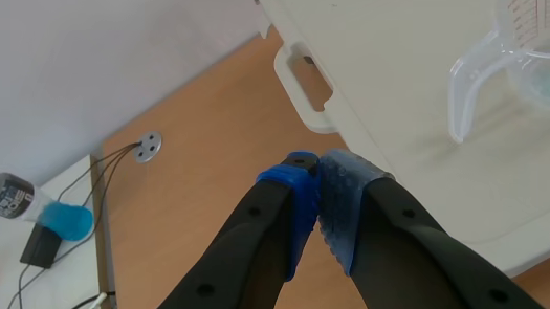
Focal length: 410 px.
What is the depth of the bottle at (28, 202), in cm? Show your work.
Real size: about 5.9 cm
Endpoints: (21, 219), (36, 186)
Size in the image = sqrt((36 - 21)^2 + (219 - 186)^2) = 36 px
Distance = focal length * real size / size in the image = 410 * 5.9 / 36 = 67.2 cm
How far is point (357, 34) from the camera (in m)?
0.45
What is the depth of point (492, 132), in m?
0.33
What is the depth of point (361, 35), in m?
0.44
